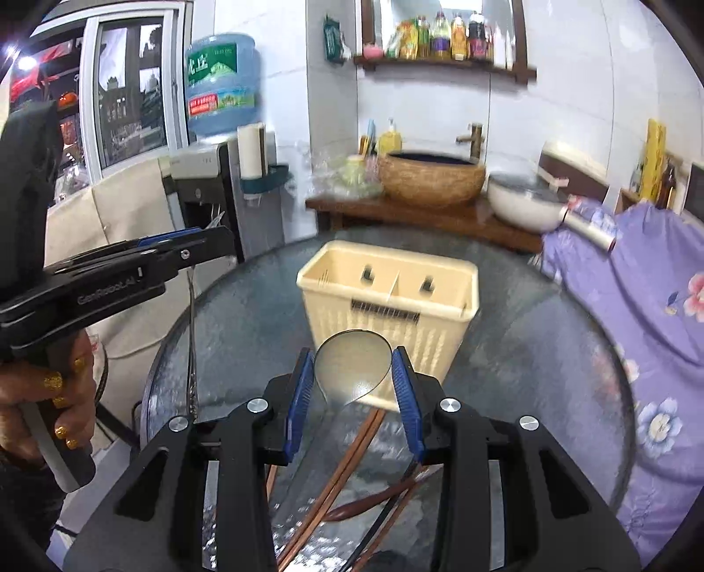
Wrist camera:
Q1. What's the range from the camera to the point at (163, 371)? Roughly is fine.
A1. 311mm.

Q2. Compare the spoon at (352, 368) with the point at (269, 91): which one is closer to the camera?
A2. The spoon at (352, 368).

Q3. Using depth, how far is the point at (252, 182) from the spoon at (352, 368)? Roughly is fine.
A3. 807mm.

